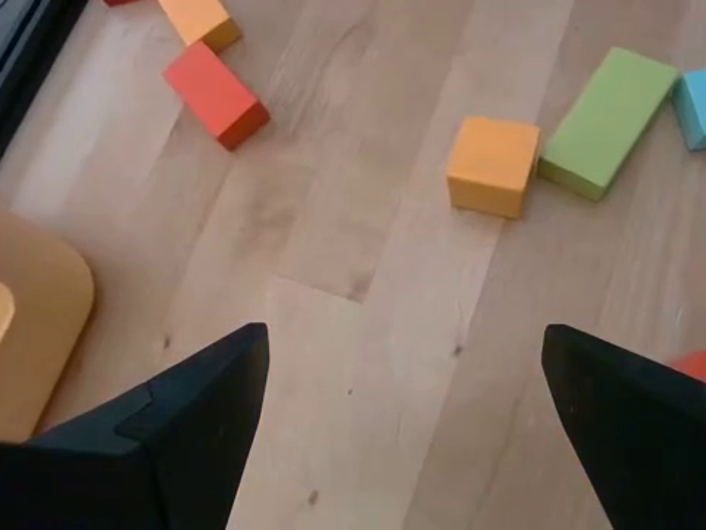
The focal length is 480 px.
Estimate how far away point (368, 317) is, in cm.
20.9
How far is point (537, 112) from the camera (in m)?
0.216
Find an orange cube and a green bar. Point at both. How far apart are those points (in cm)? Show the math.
Orange cube: pixel (493, 167), depth ≈ 18.4 cm
Green bar: pixel (609, 121), depth ≈ 19.2 cm
Offset across the image ≈ 5.4 cm
Depth offset = 19.2 - 18.4 = 0.8 cm
Straight-line distance = √(offset across the image² + depth offset²) = √(5.4² + 0.8²) = 5.5 cm
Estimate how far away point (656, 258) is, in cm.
18.8
